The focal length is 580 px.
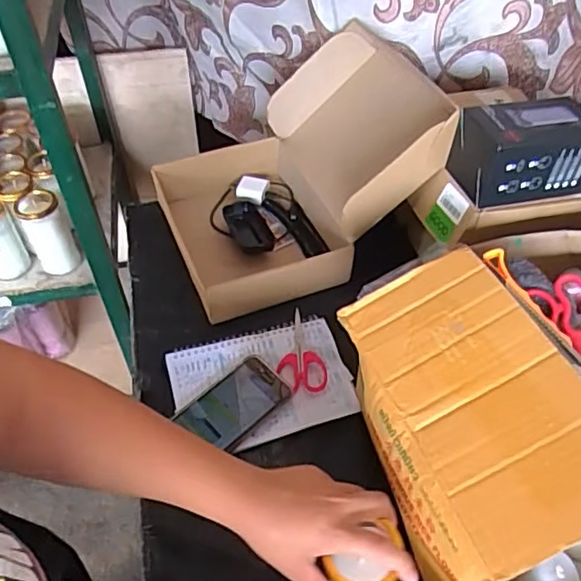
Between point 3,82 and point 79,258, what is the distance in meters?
0.39

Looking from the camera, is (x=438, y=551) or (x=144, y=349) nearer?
(x=438, y=551)

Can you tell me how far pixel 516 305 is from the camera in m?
0.52

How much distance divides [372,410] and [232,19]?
2.403ft

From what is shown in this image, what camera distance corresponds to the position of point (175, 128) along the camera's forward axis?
1293mm

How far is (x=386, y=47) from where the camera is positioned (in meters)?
0.86

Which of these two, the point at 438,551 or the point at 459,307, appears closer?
the point at 438,551

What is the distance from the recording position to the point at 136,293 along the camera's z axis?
2.670ft

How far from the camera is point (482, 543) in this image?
0.43 m

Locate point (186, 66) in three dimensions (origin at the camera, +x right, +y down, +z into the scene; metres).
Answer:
(-0.219, -0.472, 1.216)

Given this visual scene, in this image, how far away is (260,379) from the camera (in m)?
0.70

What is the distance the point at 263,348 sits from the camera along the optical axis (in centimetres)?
72.3

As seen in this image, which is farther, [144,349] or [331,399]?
[144,349]

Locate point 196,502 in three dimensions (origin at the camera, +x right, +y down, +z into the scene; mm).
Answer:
(-72, 164, 445)

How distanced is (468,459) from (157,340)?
0.44 m

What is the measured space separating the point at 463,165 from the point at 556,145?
4.22 inches

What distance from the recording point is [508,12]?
833mm

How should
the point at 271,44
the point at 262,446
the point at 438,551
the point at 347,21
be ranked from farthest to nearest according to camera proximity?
1. the point at 271,44
2. the point at 347,21
3. the point at 262,446
4. the point at 438,551

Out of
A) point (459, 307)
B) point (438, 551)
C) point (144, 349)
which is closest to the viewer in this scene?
point (438, 551)

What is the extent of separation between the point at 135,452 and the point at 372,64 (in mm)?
681

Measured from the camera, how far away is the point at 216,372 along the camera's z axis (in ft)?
2.32

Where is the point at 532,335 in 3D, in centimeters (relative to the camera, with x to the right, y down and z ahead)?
(21.1, 3.9, 50.4)

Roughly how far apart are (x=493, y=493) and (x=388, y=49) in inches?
25.88
